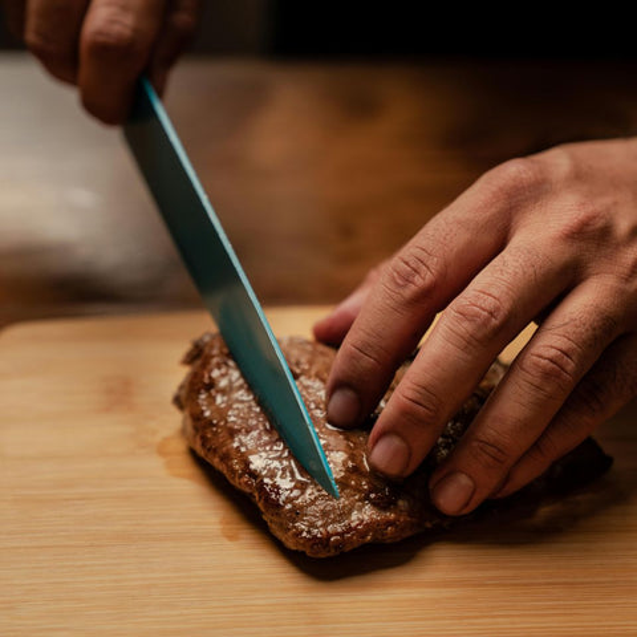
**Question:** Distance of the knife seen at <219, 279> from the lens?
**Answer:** 40.2 cm

